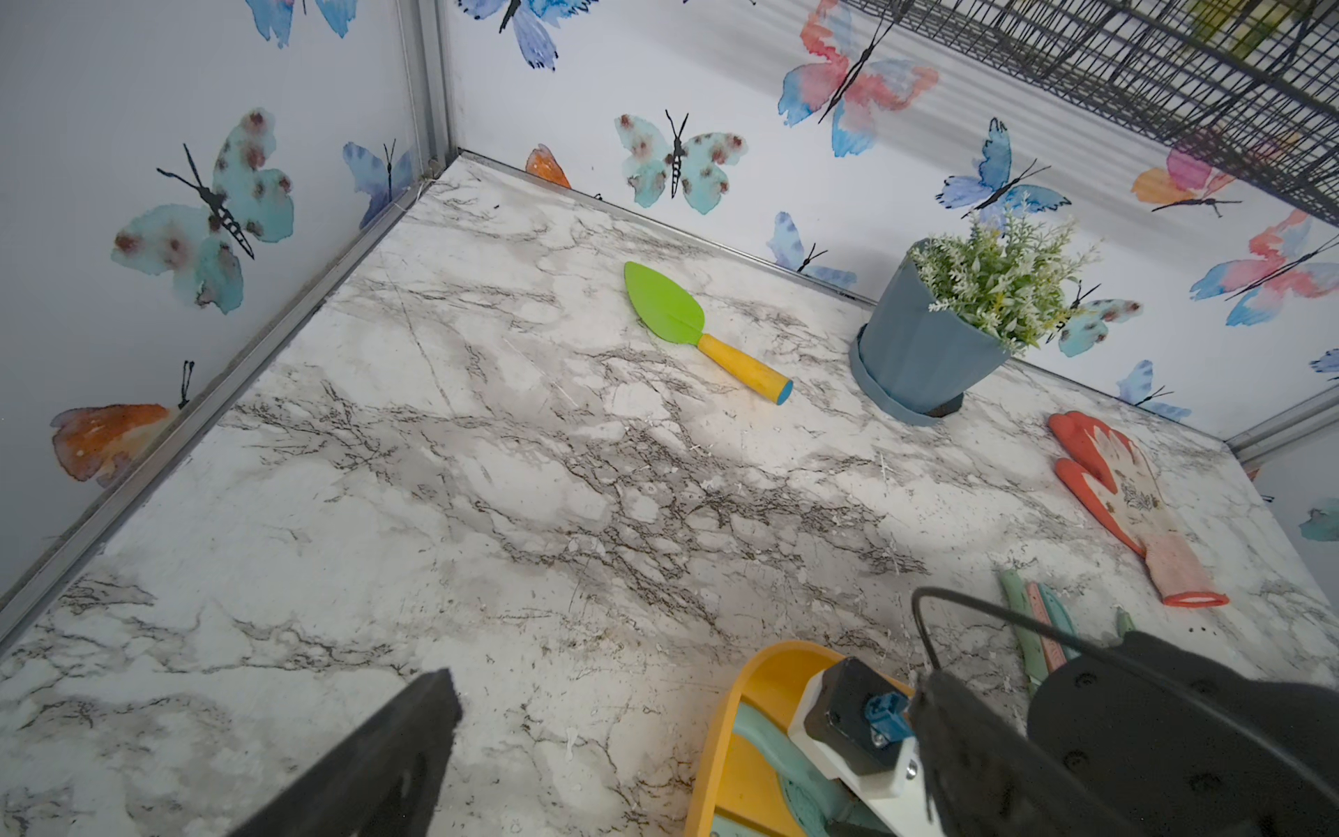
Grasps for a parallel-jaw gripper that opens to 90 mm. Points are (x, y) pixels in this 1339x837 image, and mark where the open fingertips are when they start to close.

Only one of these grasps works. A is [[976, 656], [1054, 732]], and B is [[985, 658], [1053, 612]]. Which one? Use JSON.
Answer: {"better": "B", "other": "off_balance"}

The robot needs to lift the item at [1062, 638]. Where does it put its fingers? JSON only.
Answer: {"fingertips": [[1016, 679], [1042, 609]]}

